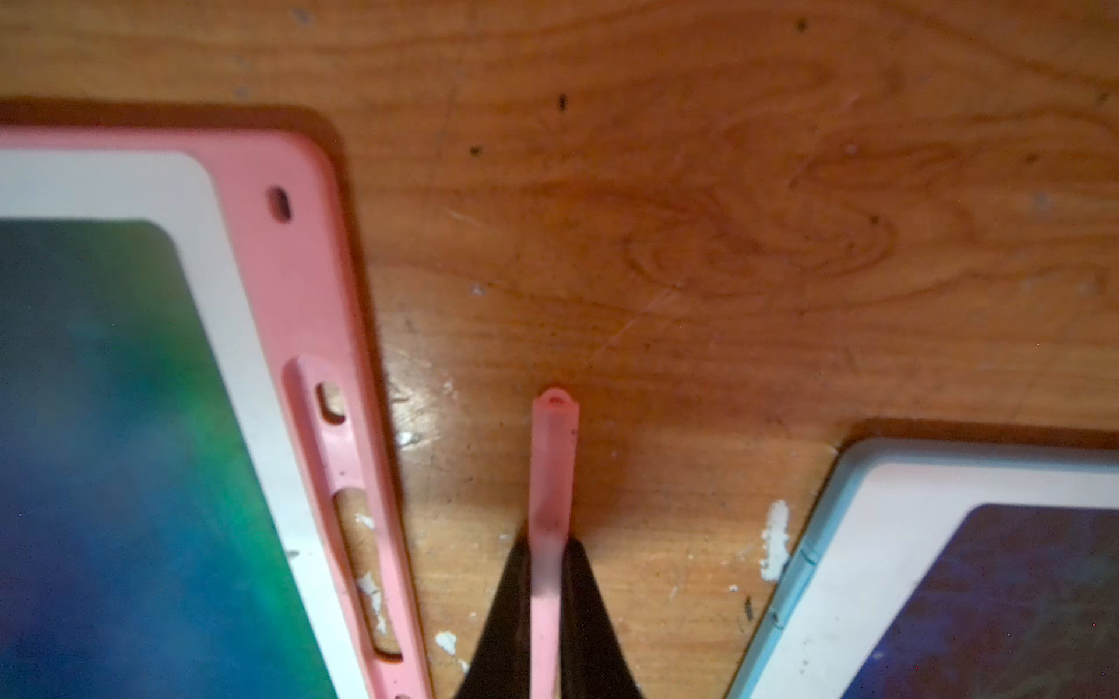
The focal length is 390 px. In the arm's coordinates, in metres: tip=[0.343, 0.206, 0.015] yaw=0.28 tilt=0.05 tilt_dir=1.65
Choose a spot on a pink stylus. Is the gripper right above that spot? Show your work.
Pink stylus: pixel (553, 409)
Spot straight below the gripper: (553, 567)
Gap right in the image ≈ 0.000 m
Gap up in the image ≈ 0.044 m
Image right, in the arm's axes = (cos(yaw), sin(yaw)) = (cos(0.28), sin(0.28)) = (0.961, 0.276)
Image up, in the arm's axes = (-sin(yaw), cos(yaw)) = (-0.276, 0.961)
Move = gap right × image right + gap up × image up = 0.000 × (0.961, 0.276) + 0.044 × (-0.276, 0.961) = (-0.012, 0.042) m
New position = tip + move = (0.343, 0.206) + (-0.012, 0.042) = (0.331, 0.248) m
Length of the move = √((-0.012)² + 0.042²) = 0.044 m
Lined up (within 0.02 m)? 0.044 ≥ 0.02, so no
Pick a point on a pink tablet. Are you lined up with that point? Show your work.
Pink tablet: pixel (192, 413)
Spot straight below the gripper: (553, 567)
Gap right in the image ≈ -0.069 m
Gap up in the image ≈ 0.044 m
Image right, in the arm's axes = (cos(yaw), sin(yaw)) = (cos(0.28), sin(0.28)) = (0.961, 0.276)
Image up, in the arm's axes = (-sin(yaw), cos(yaw)) = (-0.276, 0.961)
Move = gap right × image right + gap up × image up = -0.069 × (0.961, 0.276) + 0.044 × (-0.276, 0.961) = (-0.078, 0.023) m
New position = tip + move = (0.343, 0.206) + (-0.078, 0.023) = (0.265, 0.229) m
Length of the move = √((-0.078)² + 0.023²) = 0.081 m
Lined up (within 0.02 m)? 0.081 ≥ 0.02, so no
